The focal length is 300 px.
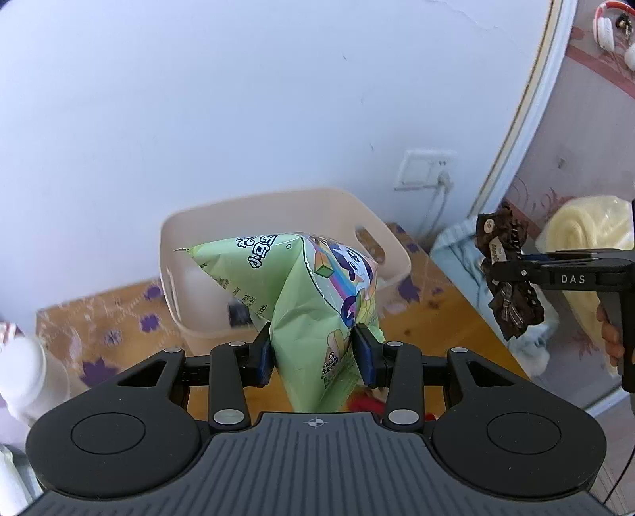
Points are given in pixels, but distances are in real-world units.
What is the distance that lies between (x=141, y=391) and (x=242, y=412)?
0.029 metres

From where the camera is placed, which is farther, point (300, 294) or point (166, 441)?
point (300, 294)

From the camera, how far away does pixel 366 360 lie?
0.107 meters

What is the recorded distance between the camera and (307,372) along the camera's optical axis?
0.118 metres

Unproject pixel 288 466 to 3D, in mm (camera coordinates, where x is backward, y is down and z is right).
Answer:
(-46, 37, -7)

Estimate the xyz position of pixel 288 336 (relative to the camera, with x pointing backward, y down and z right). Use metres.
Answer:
(-0.120, 0.029, -0.015)

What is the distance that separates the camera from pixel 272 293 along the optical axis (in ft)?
0.427

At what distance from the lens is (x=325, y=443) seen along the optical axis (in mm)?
53

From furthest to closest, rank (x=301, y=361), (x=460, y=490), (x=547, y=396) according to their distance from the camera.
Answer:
(x=301, y=361) → (x=547, y=396) → (x=460, y=490)

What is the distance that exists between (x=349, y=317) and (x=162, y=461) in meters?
0.101

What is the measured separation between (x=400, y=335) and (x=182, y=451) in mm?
406

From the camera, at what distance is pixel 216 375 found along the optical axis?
80 millimetres

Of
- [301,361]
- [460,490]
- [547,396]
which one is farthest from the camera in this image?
[301,361]

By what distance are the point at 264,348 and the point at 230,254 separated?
1.70 inches

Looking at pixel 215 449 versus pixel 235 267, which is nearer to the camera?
pixel 215 449

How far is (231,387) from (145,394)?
2.5 cm

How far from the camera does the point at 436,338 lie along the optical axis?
0.421 m

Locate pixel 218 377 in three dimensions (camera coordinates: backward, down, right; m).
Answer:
(-0.079, 0.033, -0.032)

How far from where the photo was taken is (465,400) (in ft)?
0.205

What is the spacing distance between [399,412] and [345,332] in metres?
0.065

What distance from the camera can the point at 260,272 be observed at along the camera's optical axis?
4.98 inches

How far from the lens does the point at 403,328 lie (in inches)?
16.92

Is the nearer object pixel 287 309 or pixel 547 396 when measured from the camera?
pixel 547 396
